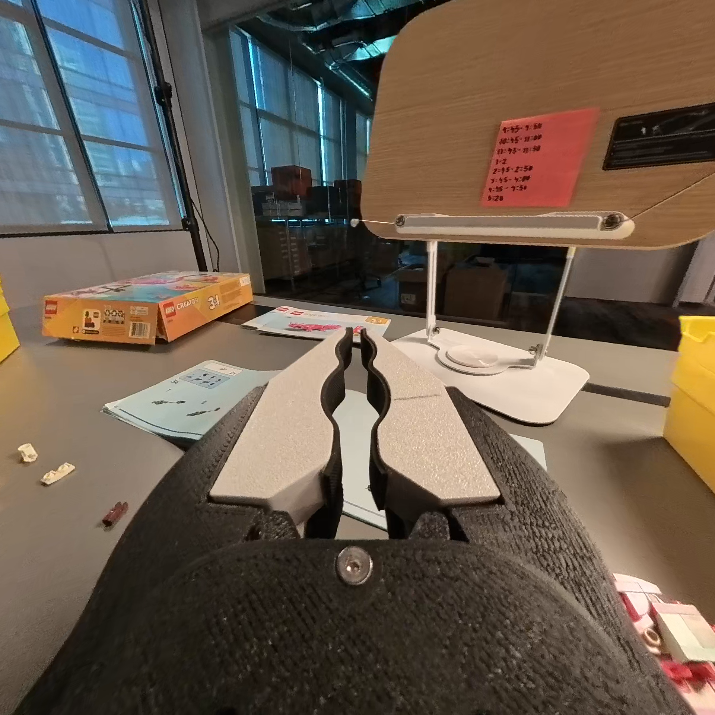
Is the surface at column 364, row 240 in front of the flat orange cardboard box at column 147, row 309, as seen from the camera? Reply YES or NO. NO
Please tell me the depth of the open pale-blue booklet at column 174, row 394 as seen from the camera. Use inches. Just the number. 12.4
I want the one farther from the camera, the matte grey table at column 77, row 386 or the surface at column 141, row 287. surface at column 141, row 287
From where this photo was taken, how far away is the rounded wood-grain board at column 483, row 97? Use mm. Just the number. 298
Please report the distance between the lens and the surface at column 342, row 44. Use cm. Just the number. 344.8
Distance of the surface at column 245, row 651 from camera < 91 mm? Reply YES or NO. YES
